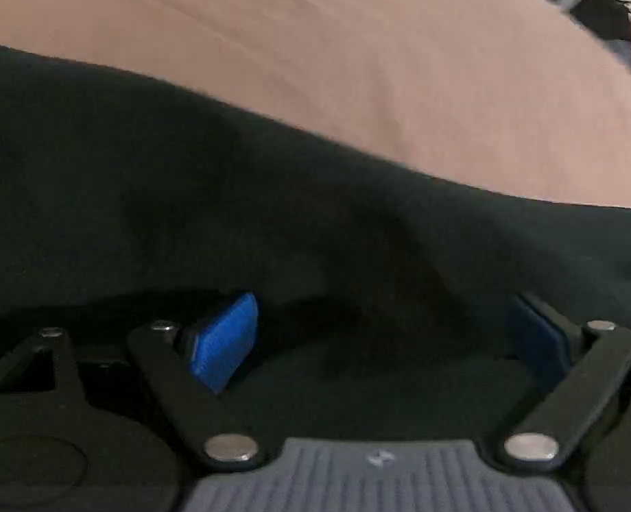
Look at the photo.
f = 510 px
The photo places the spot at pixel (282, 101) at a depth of twenty-seven centimetres.
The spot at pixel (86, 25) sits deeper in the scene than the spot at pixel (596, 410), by sixteen centimetres.
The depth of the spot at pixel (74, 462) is six centimetres.
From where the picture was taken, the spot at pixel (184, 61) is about twenty-five centimetres away.
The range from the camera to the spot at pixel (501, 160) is thirty-four centimetres.
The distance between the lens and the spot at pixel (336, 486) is six centimetres.
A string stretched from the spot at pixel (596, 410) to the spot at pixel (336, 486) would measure four centimetres.
